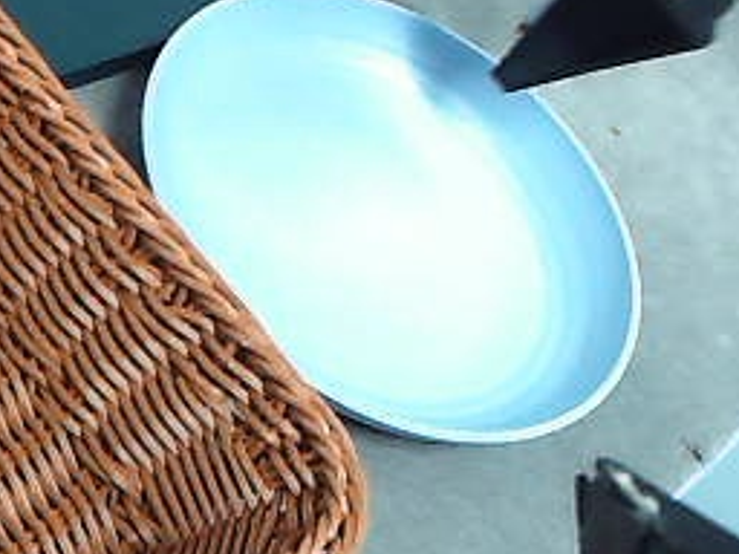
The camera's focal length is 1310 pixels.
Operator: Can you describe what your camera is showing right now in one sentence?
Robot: A light blue dish sits on a grey surface beside a brown wicker basket, with dark gripper fingers reaching in from the right.
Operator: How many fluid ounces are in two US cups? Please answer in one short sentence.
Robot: Two US cups hold 16 fluid ounces.
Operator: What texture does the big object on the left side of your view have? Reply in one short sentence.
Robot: It has a woven, ridged wicker texture.
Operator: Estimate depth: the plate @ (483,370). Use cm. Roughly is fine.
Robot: About 47 cm from the camera.
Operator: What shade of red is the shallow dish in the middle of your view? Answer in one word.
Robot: Blue
